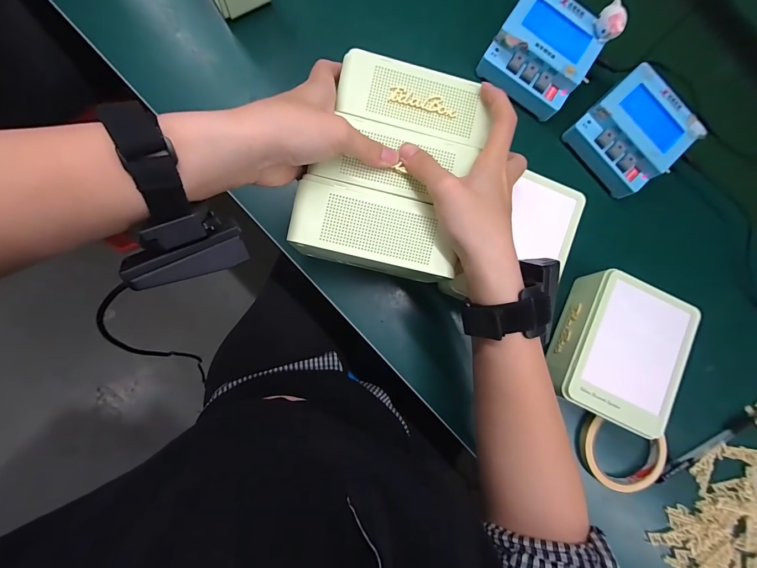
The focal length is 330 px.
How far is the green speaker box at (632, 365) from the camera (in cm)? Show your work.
Opposite edges: (651, 285), (600, 416)
Physical size ~ 14.7 cm
Size in pixels = sqrt((651 - 600)**2 + (416 - 285)**2) = 141 px
Distance from the camera = focal length * physical size / size in pixels = 330 * 14.7 / 141 = 34.4 cm
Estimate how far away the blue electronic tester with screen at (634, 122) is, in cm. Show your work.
Opposite edges: (591, 171), (677, 95)
Physical size ~ 12.9 cm
Size in pixels = sqrt((677 - 591)**2 + (171 - 95)**2) = 115 px
Distance from the camera = focal length * physical size / size in pixels = 330 * 12.9 / 115 = 37.0 cm
